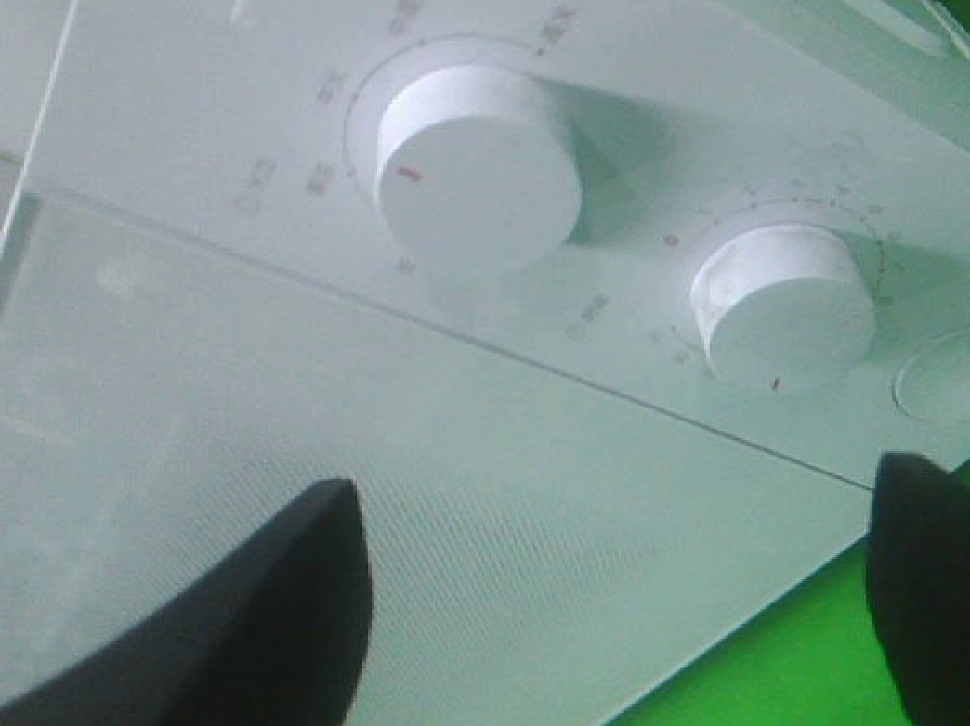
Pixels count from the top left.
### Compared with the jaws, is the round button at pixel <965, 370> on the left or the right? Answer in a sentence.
From the hand's current position, the round button at pixel <965, 370> is to the right.

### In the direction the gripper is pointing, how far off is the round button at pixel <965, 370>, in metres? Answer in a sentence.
In the gripper's forward direction, the gap from the tips to the round button at pixel <965, 370> measures 0.098 m.

